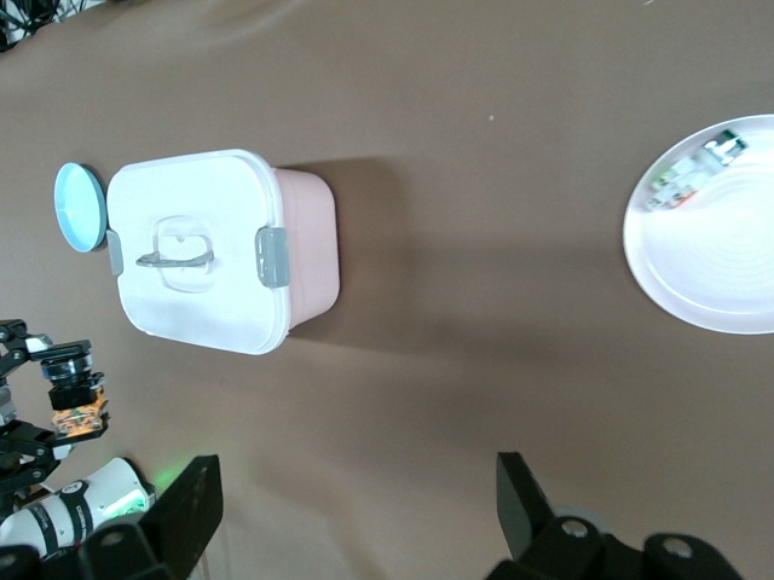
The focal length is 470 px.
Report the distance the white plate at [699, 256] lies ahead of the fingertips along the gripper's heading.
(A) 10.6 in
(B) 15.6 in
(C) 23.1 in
(A) 10.6 in
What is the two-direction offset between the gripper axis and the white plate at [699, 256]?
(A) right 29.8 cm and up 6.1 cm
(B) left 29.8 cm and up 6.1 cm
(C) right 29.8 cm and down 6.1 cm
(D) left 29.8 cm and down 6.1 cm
(A) right 29.8 cm and up 6.1 cm
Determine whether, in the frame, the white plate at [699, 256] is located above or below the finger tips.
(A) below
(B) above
(B) above
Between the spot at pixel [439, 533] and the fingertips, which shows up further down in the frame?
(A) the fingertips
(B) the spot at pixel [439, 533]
(B) the spot at pixel [439, 533]
